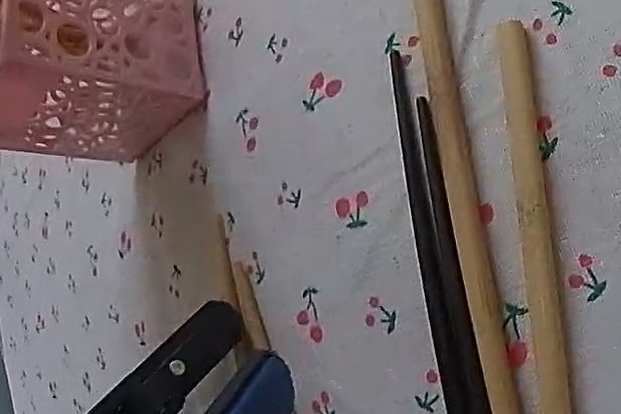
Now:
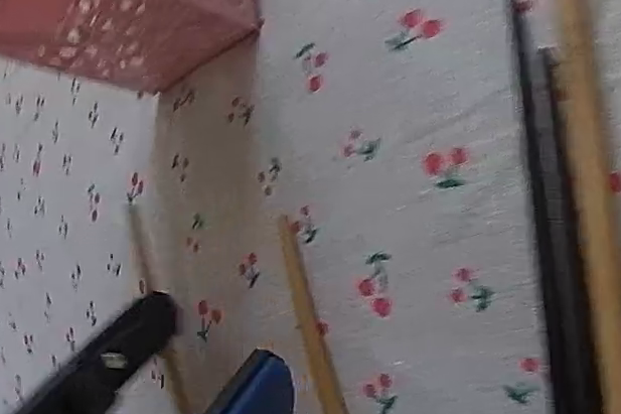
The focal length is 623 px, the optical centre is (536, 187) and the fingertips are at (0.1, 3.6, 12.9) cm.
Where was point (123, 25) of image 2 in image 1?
[92, 109]
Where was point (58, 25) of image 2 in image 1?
[35, 117]
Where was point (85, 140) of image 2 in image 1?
[81, 205]
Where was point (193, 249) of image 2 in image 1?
[175, 295]
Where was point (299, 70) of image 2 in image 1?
[239, 132]
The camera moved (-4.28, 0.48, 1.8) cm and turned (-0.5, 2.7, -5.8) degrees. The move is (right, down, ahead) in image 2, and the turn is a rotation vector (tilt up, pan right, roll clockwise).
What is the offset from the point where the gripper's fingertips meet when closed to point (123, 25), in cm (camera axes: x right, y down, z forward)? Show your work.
In image 1: (92, 109)
Lens distortion: too large to triangulate
Depth by eye ≈ 17.6 cm
Right of the camera ≈ -14.4 cm
Down from the camera ≈ -5.6 cm
From the fingertips = (right, down, depth) - fingertips = (-14.4, -5.6, 17.6) - (0.1, 3.6, 12.9) = (-14.5, -9.2, 4.7) cm
Between the fingers? no
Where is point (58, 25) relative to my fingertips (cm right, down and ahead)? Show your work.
In image 1: (35, 117)
Lens distortion: too large to triangulate
Depth by eye ≈ 15.8 cm
Right of the camera ≈ -16.1 cm
Down from the camera ≈ -5.4 cm
From the fingertips = (right, down, depth) - fingertips = (-16.1, -5.4, 15.8) - (0.1, 3.6, 12.9) = (-16.2, -9.0, 2.9) cm
Between the fingers? no
